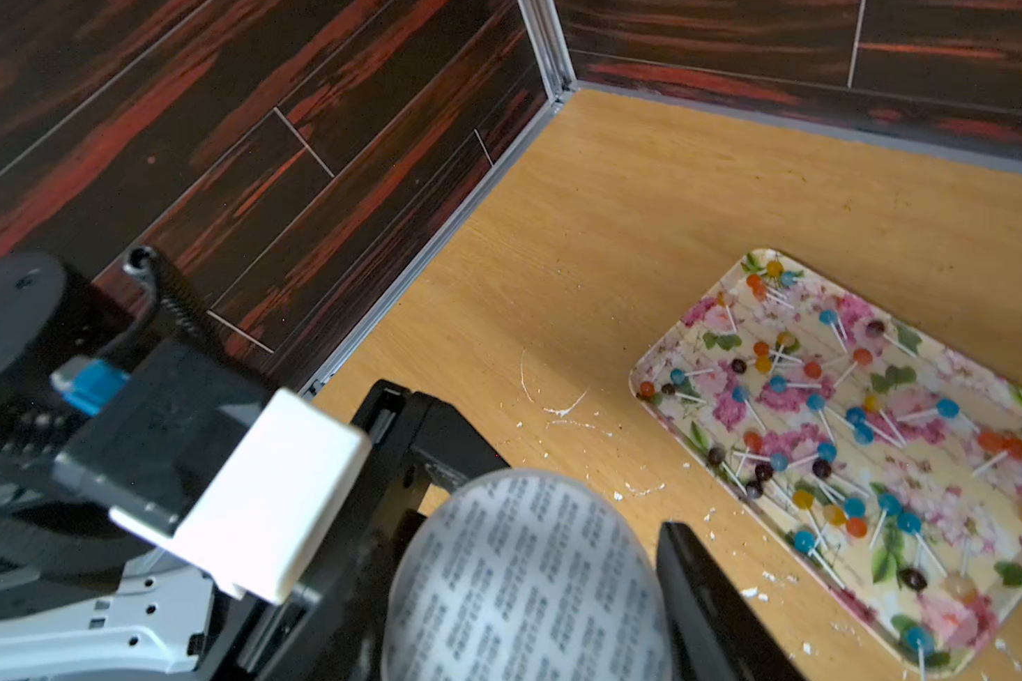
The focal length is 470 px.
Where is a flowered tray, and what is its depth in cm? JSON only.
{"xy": [954, 592], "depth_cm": 32.8}
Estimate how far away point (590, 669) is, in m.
0.072
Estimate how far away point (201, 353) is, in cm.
9.9
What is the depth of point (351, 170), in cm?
66.7
